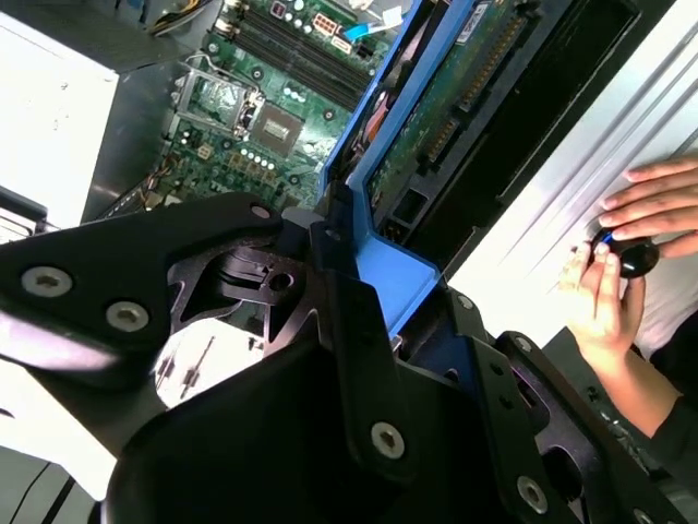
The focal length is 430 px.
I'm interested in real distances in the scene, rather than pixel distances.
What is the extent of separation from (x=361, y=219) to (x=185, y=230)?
0.192ft

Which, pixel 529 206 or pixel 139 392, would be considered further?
pixel 529 206

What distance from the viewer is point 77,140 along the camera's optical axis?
28.6 cm

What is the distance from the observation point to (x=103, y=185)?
326 mm

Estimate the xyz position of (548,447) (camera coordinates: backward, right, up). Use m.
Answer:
(-0.103, 0.048, -0.045)

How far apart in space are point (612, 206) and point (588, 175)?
0.146 feet

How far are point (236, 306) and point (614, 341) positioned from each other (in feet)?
1.686

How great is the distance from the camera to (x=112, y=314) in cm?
6.6

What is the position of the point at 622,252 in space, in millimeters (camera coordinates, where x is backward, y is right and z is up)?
(-448, 288, 7)

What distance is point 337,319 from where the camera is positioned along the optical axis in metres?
0.084

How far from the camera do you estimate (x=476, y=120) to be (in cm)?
12.2

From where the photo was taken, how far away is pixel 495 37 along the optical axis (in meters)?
0.114

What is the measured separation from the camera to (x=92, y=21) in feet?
1.043

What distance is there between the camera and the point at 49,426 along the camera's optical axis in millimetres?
66

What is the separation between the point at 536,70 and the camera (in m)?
0.114

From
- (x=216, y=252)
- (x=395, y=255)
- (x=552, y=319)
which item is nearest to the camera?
(x=216, y=252)

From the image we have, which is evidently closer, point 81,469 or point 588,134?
point 81,469

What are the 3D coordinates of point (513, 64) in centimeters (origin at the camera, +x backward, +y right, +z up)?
(-11.5, 4.4, 5.2)

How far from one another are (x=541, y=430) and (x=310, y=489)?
0.070m

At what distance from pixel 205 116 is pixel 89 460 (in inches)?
15.65

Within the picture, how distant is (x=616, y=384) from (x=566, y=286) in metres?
0.185

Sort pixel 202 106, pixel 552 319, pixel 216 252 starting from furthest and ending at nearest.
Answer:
pixel 552 319 > pixel 202 106 > pixel 216 252

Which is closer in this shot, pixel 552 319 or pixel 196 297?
pixel 196 297
